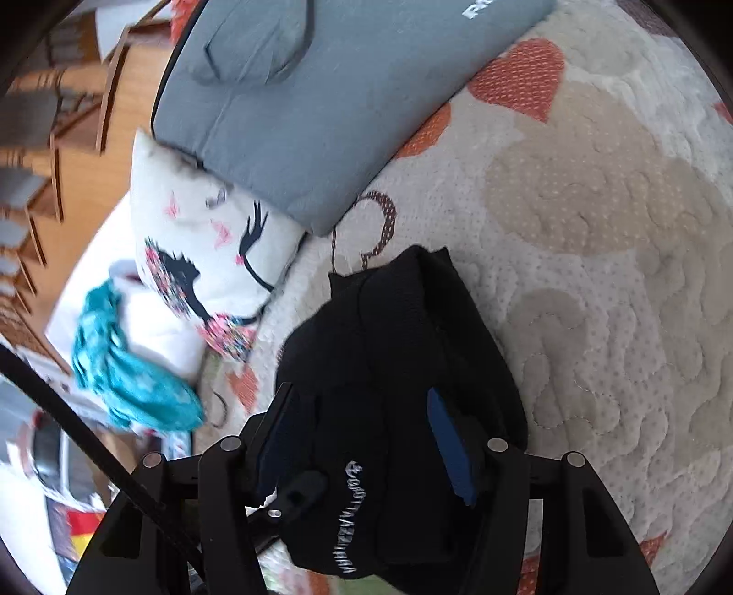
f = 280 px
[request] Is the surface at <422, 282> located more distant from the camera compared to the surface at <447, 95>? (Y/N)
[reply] N.
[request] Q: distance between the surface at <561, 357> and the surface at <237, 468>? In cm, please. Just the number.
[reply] 12.8
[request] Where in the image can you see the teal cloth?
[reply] <128, 366>
